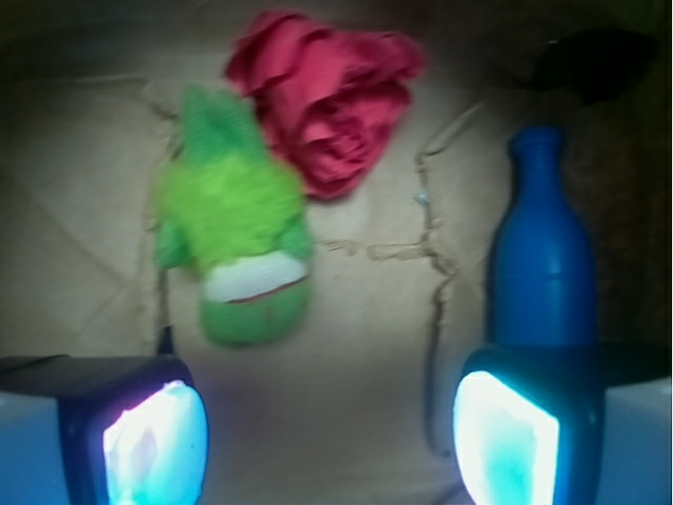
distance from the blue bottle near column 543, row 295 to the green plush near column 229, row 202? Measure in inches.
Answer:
approx 4.2 inches
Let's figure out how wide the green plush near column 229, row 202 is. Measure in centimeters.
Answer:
4.2 centimeters
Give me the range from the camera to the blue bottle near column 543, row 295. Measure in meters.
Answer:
I'd estimate 0.114 meters.
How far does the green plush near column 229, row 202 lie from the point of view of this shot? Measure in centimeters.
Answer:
About 9.5 centimeters.
